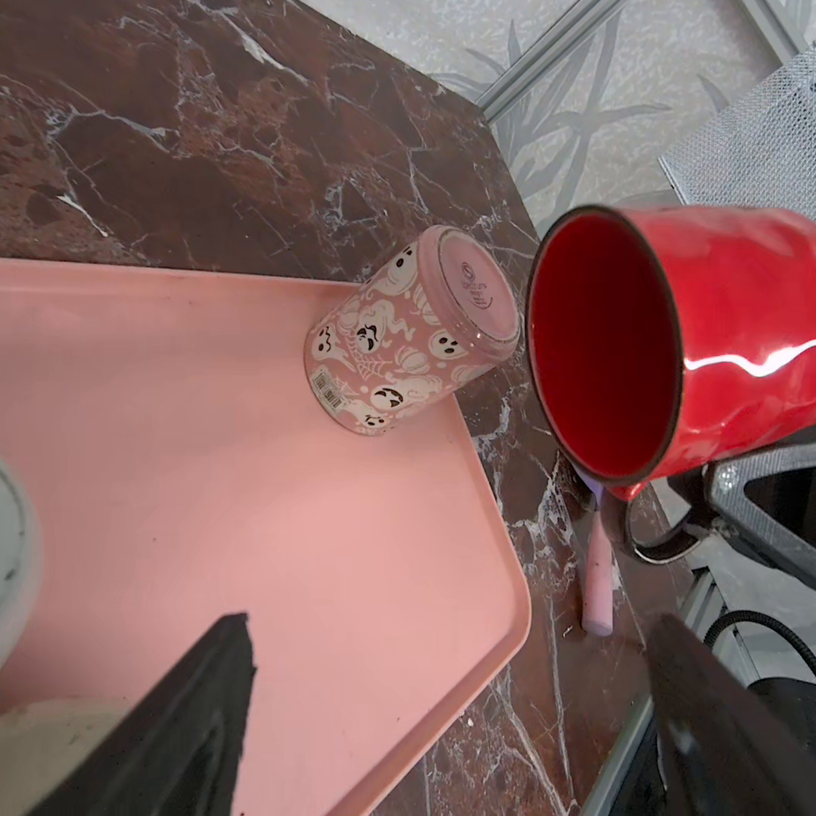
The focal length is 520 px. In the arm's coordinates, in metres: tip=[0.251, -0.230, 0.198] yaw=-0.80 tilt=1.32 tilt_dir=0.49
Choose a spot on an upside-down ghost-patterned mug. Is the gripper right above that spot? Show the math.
Upside-down ghost-patterned mug: at (414, 336)
Spot straight below the gripper: (82, 745)
Gap right in the image ≈ 0.063 m
Gap up in the image ≈ 0.171 m
Image right, in the arm's axes = (cos(yaw), sin(yaw)) = (cos(-0.80), sin(-0.80)) = (0.697, -0.717)
Image up, in the arm's axes = (-sin(yaw), cos(yaw)) = (0.717, 0.697)
Move = gap right * image right + gap up * image up = 0.063 * (0.697, -0.717) + 0.171 * (0.717, 0.697) = (0.167, 0.074) m
New position = tip + move = (0.251, -0.230) + (0.167, 0.074) = (0.418, -0.156) m
Distance to move = sqrt(0.167^2 + 0.074^2) = 0.183 m
Lined up (within 0.02 m)? 0.183 >= 0.02, so no
